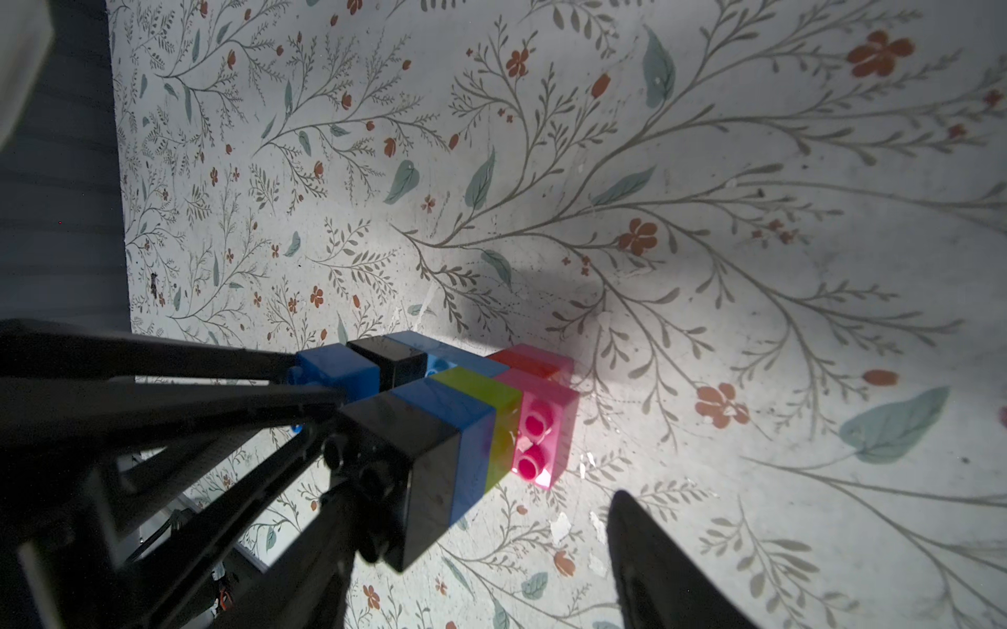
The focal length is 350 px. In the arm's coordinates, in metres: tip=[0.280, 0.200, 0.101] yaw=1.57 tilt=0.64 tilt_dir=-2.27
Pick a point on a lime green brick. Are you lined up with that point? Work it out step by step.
Lime green brick: pixel (459, 378)
Spot straight below the gripper: (539, 455)
Offset right in the image: about -0.027 m
Offset up in the image: about 0.025 m
Image right, in the arm's axes = (cos(yaw), sin(yaw)) = (cos(1.57), sin(1.57)) = (0.001, 1.000)
Image up, in the arm's axes = (-sin(yaw), cos(yaw)) = (-1.000, 0.001)
Move = offset right * image right + offset up * image up = -0.027 * (0.001, 1.000) + 0.025 * (-1.000, 0.001) = (-0.025, -0.027) m
Target = tip + move = (0.280, 0.200) + (-0.025, -0.027) = (0.255, 0.173) m
Length of the move = sqrt((-0.025)^2 + (-0.027)^2) = 0.037 m
Lined up (within 0.02 m)? 0.037 >= 0.02, so no
